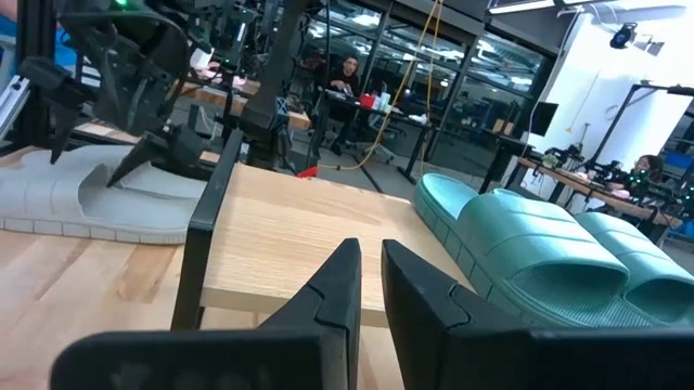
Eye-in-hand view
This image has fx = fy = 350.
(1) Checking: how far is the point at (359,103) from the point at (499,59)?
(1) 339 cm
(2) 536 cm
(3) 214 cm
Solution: (3)
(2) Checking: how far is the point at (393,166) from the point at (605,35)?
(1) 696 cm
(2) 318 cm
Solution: (2)
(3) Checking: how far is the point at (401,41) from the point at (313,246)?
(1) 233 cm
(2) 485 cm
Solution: (2)
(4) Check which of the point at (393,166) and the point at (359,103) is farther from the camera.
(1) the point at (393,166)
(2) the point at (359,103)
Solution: (1)
